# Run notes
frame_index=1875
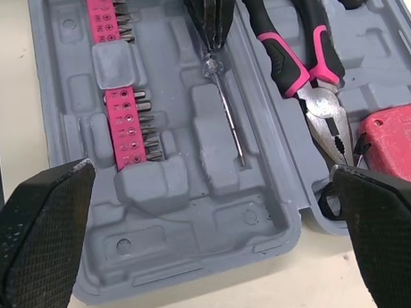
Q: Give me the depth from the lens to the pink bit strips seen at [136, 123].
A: 7.5 in
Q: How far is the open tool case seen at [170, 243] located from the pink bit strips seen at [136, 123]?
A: 2.6 in
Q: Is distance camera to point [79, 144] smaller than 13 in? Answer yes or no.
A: Yes
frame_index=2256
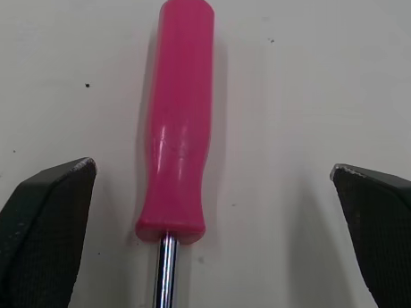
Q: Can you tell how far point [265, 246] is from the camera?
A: 4.2 in
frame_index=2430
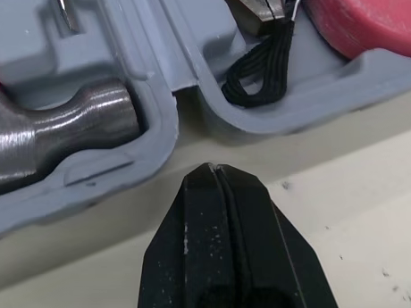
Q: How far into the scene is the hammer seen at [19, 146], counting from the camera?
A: 3.1 in
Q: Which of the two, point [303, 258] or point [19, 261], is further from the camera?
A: Point [19, 261]
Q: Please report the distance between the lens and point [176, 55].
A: 3.7 in
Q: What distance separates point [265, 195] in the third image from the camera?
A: 3.1 in
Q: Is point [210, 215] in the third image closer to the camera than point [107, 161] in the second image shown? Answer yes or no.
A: Yes
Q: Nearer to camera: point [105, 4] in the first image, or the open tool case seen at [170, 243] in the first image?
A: The open tool case seen at [170, 243] in the first image
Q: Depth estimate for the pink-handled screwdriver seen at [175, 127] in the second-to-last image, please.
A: 4.1 in
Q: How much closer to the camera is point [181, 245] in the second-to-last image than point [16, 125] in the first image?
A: 3.7 in
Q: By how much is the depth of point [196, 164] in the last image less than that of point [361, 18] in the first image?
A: 5.6 in
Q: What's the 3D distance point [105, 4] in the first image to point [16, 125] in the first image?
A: 3.7 in
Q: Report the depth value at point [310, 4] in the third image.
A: 4.6 in
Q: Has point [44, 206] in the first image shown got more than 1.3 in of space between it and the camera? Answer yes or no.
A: Yes
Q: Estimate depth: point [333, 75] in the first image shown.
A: 8.5 in
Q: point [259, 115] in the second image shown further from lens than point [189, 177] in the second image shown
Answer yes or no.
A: Yes
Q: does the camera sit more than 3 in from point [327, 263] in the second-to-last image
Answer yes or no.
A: Yes
